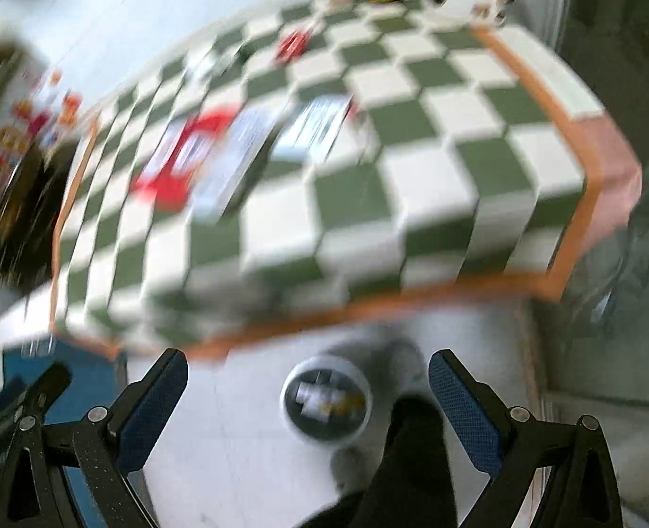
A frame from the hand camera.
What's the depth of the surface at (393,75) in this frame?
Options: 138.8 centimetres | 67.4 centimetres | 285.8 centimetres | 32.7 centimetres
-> 32.7 centimetres
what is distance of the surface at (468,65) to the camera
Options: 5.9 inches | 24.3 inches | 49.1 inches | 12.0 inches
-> 12.0 inches
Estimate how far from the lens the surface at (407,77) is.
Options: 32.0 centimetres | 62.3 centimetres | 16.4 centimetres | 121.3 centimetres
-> 32.0 centimetres
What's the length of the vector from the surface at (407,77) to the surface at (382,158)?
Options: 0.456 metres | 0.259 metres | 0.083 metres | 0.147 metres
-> 0.147 metres
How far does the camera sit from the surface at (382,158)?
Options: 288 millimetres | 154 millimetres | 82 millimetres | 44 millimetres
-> 288 millimetres
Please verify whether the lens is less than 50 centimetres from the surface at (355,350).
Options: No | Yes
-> No
